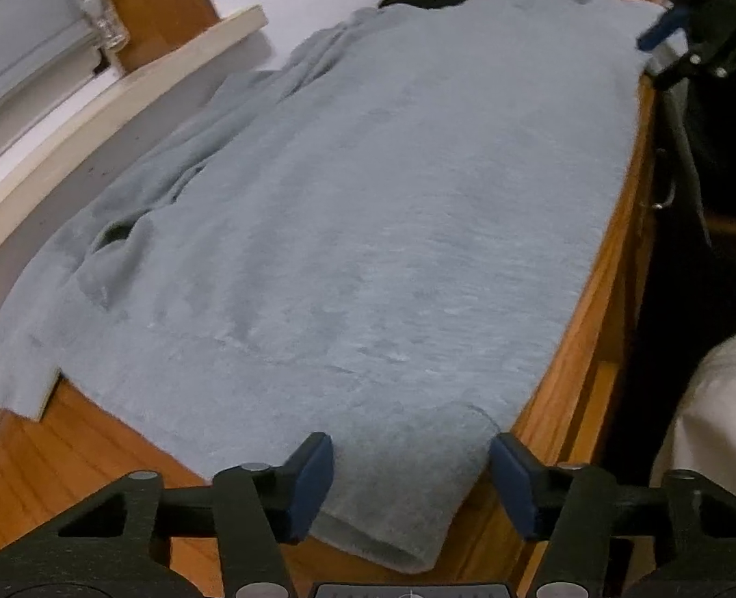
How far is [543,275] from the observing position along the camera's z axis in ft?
0.713

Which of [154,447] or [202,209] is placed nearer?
[154,447]

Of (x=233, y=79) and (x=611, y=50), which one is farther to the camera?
(x=233, y=79)

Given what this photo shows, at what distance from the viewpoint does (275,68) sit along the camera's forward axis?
586mm

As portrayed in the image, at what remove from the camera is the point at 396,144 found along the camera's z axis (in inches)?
13.71

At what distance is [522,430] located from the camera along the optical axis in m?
0.170

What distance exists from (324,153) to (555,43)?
24.0 centimetres

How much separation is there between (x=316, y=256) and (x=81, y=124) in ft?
0.904

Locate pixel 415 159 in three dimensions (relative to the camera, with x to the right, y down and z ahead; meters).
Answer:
(0.030, -0.092, 0.324)

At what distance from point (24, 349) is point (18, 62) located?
0.306 meters

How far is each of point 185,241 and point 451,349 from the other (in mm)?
237

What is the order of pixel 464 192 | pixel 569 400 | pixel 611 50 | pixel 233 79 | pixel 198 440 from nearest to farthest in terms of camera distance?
pixel 569 400 → pixel 198 440 → pixel 464 192 → pixel 611 50 → pixel 233 79

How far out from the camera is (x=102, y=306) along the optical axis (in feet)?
1.042

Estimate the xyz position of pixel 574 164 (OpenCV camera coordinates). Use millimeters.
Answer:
(118, -78, 267)

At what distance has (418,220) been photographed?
0.275 metres

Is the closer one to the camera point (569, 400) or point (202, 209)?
point (569, 400)

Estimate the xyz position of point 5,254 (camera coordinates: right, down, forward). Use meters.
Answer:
(-0.326, -0.041, 0.366)

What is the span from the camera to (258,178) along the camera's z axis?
1.258 ft

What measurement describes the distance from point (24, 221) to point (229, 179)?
0.200m

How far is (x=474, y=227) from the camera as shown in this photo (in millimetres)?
256

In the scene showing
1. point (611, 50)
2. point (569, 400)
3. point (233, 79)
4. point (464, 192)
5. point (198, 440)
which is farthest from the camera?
point (233, 79)

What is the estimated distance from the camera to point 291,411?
8.19 inches

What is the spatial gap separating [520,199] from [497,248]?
0.133ft
